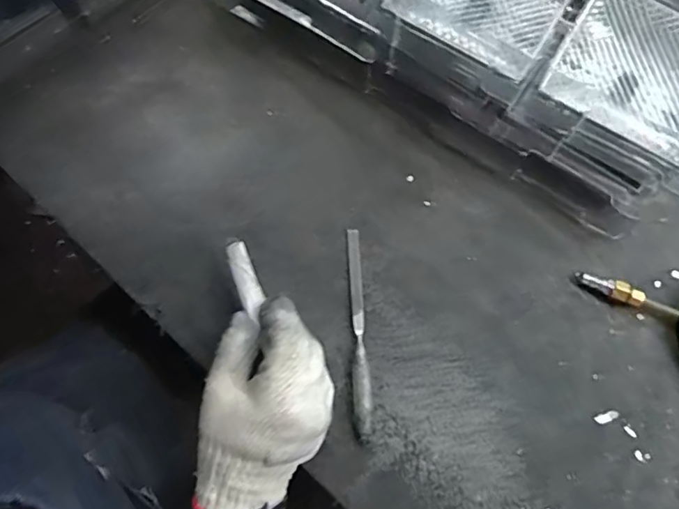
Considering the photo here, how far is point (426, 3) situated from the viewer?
470 mm

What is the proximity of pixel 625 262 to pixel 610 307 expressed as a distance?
1.78 inches

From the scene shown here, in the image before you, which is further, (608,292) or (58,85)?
(58,85)

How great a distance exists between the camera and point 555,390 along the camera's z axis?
18.18 inches

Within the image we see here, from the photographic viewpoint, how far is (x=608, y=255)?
19.45 inches

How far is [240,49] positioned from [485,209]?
0.29 meters

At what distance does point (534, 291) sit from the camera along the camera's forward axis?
0.48 metres

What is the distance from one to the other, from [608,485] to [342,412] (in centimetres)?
23.2

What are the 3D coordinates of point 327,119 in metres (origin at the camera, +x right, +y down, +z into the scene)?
(-0.011, -0.130, 0.518)

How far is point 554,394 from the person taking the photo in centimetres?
46.1

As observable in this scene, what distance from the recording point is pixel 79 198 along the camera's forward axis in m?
0.48

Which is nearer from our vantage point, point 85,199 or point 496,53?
point 496,53

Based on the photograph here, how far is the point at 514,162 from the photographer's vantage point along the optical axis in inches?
19.78

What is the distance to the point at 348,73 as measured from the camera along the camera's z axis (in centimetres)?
52.1

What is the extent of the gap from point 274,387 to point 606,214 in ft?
1.12

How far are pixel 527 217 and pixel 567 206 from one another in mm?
43

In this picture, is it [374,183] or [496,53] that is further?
[374,183]

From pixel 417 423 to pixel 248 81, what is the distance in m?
0.36

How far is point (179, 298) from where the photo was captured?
47.0cm

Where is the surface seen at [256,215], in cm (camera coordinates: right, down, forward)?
(-7.6, -3.6, 49.1)

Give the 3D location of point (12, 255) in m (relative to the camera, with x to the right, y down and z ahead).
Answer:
(-0.796, 0.003, 1.302)
